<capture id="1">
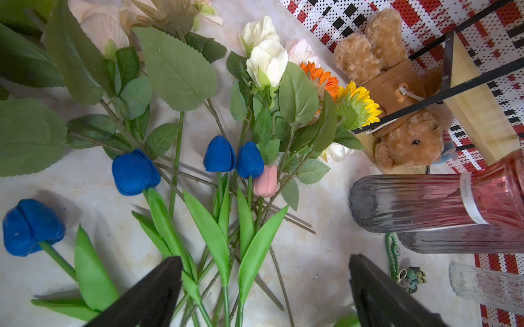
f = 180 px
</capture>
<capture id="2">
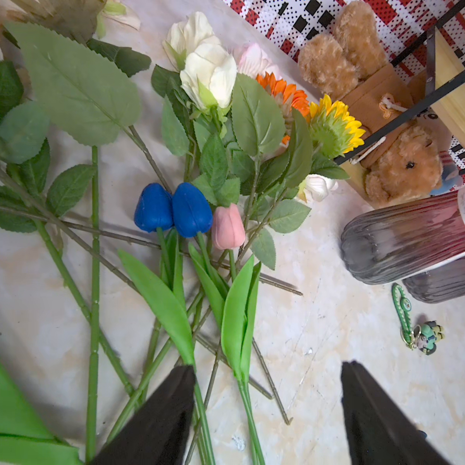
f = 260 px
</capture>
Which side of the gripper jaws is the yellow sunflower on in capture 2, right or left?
Right.

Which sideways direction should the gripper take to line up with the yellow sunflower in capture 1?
Right.

